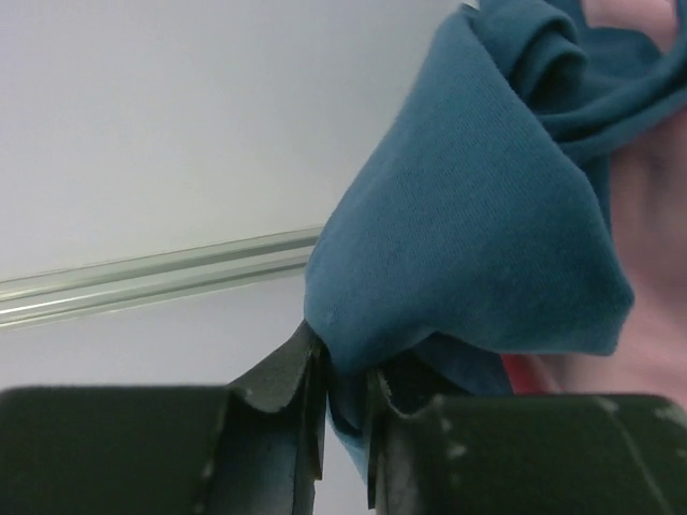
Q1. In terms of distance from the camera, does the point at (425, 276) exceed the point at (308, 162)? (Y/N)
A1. N.

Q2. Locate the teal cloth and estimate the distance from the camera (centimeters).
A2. (483, 215), 9.4 centimeters

